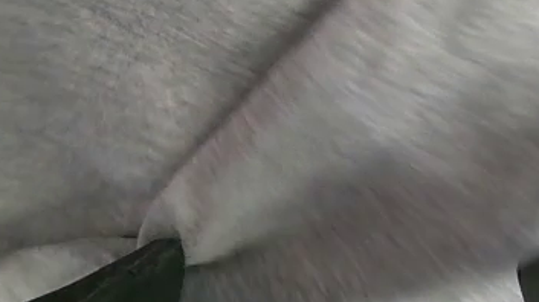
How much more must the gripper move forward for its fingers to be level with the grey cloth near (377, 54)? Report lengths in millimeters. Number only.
18

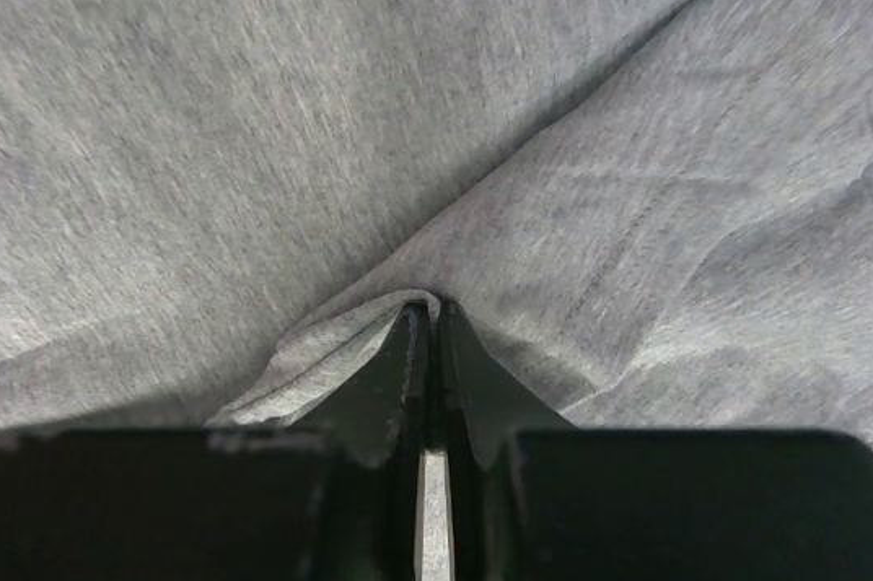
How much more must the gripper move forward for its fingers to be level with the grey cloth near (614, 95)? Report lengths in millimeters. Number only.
35

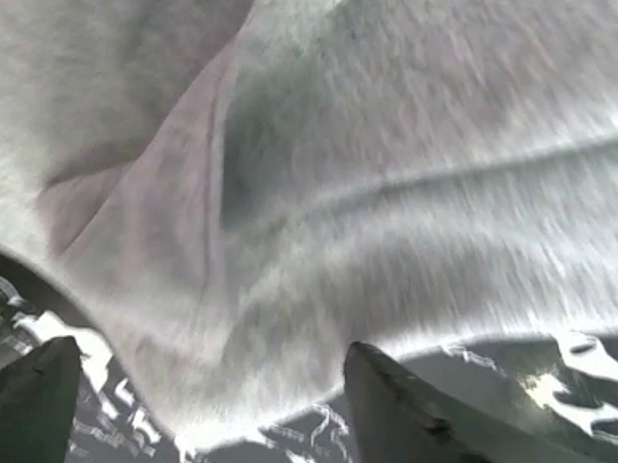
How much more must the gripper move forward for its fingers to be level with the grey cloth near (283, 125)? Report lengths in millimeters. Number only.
27

